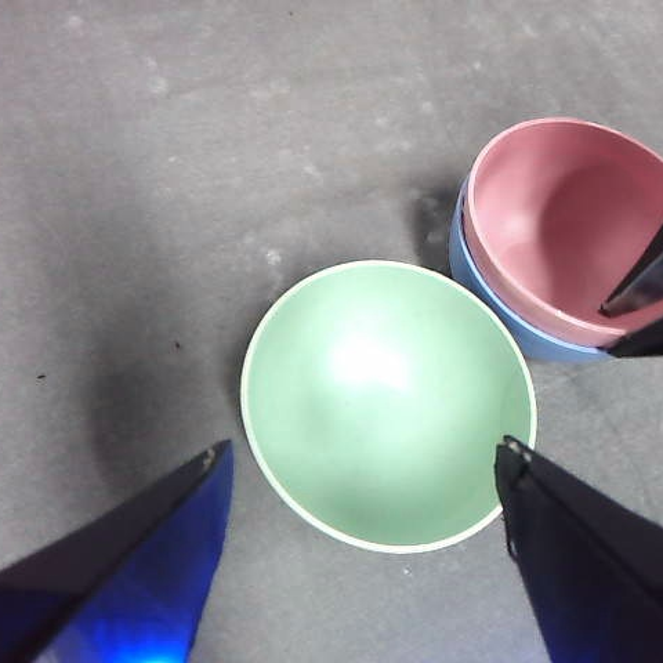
Which side, right or left, should the arm veer to avoid clipping the blue bowl at (536, 344)?
1. right
2. left
2.
If this image were split down the middle into two tiles, which tile would hold the part of the blue bowl at (536, 344), left or right?
1. right
2. left
1.
